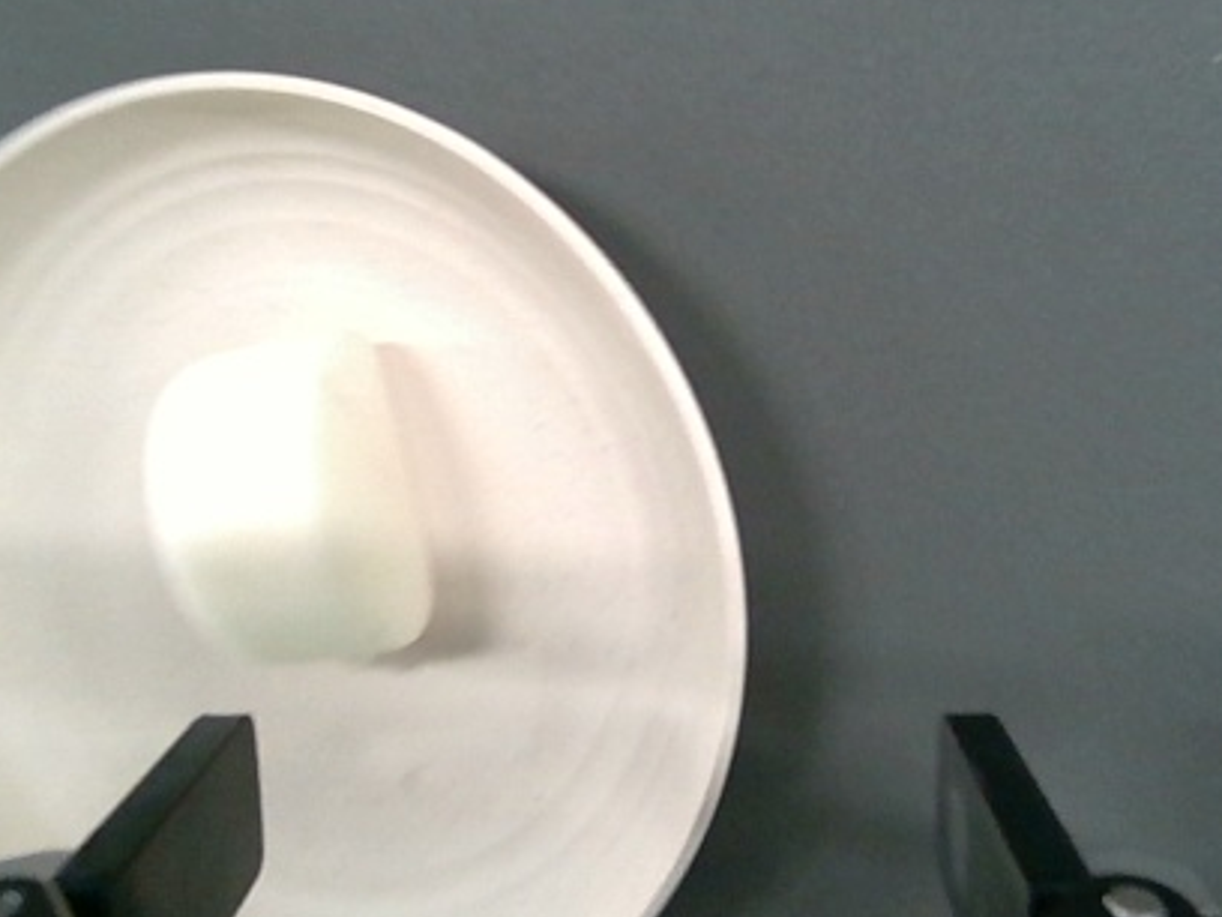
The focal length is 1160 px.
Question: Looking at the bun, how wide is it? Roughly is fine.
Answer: Approx. 48 mm

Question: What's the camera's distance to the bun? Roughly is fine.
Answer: Approx. 204 mm

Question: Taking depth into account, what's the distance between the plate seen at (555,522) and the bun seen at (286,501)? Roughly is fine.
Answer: Approx. 54 mm

